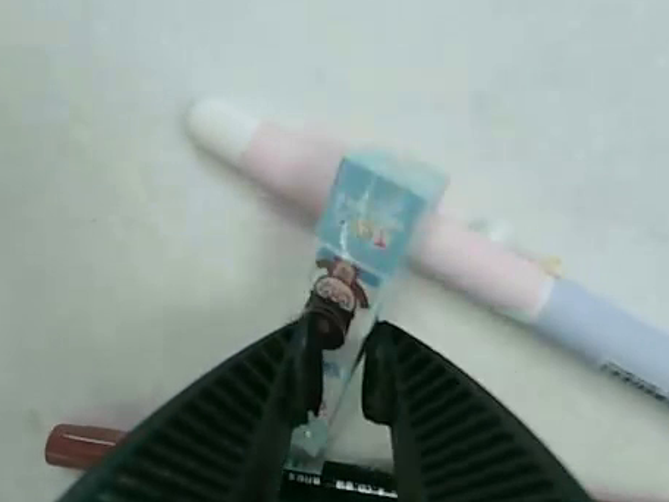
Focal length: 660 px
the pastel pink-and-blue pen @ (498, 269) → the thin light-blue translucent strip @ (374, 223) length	3.1 cm.
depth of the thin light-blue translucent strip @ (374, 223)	12.4 cm.
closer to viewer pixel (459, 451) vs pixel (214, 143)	Pixel (459, 451).
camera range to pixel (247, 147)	14.3 cm.
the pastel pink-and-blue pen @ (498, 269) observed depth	13.7 cm.
